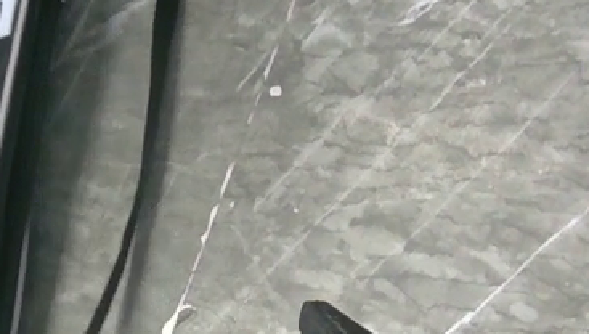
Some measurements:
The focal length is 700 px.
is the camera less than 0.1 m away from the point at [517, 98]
no

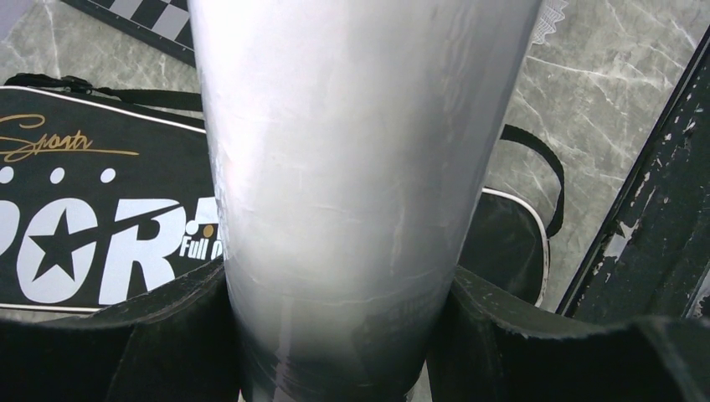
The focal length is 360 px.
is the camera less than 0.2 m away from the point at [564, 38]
no

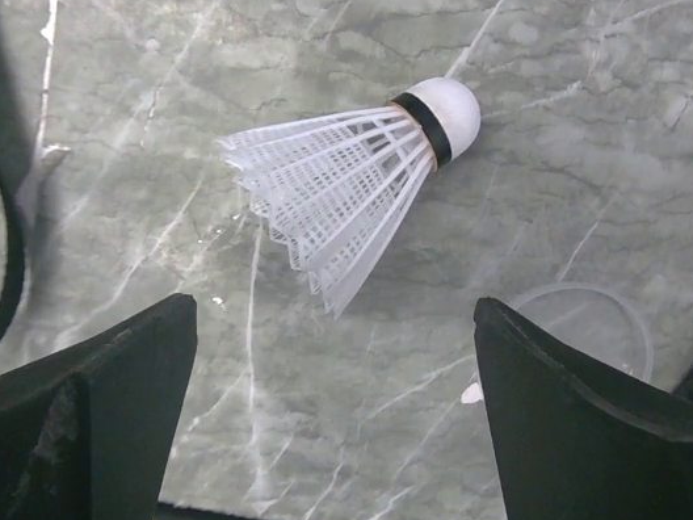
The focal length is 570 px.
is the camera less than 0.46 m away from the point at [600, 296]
yes

